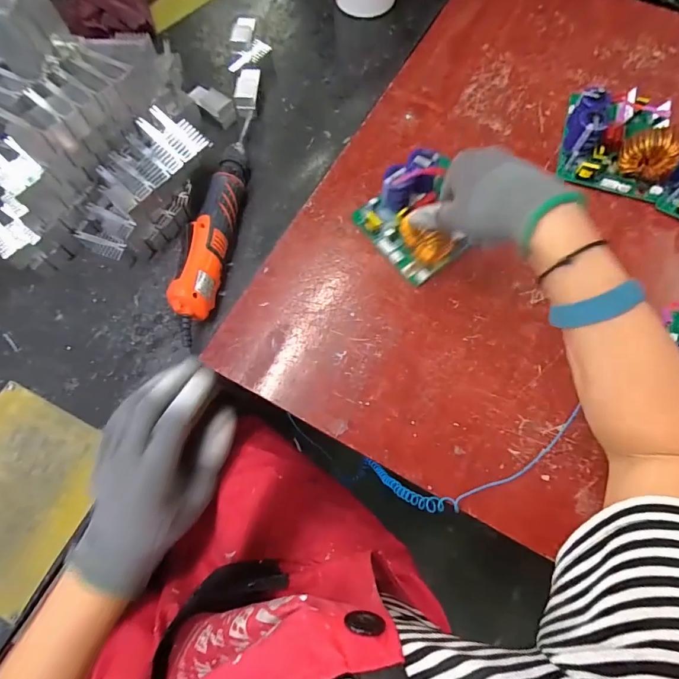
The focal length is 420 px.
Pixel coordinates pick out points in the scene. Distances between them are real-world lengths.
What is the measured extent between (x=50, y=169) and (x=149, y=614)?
0.539m

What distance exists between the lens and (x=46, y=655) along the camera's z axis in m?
0.275

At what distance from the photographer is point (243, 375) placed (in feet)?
1.411

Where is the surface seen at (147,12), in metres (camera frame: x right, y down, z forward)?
(-0.286, -0.486, 0.617)

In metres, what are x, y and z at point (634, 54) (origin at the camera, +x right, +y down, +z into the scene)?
(0.422, -0.408, 0.594)

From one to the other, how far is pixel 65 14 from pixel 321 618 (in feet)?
2.616

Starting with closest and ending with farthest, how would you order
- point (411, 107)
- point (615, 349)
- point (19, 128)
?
1. point (615, 349)
2. point (19, 128)
3. point (411, 107)

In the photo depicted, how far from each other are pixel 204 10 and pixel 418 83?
36.3cm

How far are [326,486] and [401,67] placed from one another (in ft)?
2.014

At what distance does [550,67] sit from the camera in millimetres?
588

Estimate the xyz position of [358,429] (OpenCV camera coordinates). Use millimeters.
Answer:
(19, 90, 414)

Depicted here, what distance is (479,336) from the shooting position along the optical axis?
44.6 centimetres

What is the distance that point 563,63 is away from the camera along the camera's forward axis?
0.590 meters

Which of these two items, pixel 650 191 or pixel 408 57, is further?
pixel 408 57

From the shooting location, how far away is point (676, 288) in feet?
1.507

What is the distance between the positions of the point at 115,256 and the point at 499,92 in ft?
1.781

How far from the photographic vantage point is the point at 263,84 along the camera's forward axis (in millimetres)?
596

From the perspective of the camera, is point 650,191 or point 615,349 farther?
point 650,191

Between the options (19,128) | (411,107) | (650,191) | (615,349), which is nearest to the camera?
(615,349)

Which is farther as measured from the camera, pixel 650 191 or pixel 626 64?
pixel 626 64

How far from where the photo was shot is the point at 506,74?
58.3 centimetres

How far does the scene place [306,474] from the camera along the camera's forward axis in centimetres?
61.4

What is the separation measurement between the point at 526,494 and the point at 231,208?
0.432m
